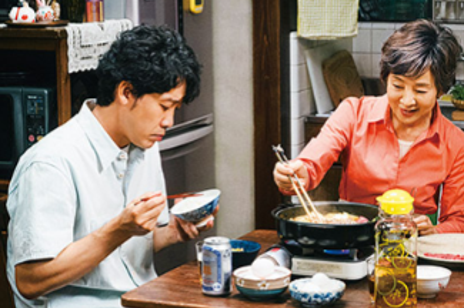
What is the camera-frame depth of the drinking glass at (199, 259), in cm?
242.6
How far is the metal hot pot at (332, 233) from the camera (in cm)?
246.7
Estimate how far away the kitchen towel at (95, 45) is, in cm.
376.4
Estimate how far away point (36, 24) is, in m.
3.647
